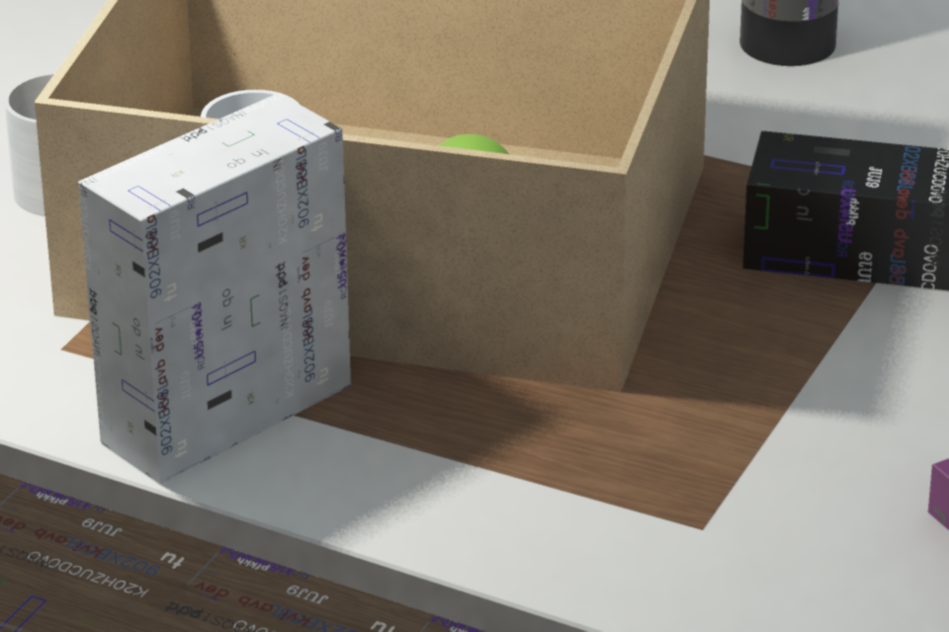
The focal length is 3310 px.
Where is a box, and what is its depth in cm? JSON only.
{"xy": [216, 284], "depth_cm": 208.5}
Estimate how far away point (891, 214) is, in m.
2.285
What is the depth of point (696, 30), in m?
2.330
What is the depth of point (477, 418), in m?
2.185
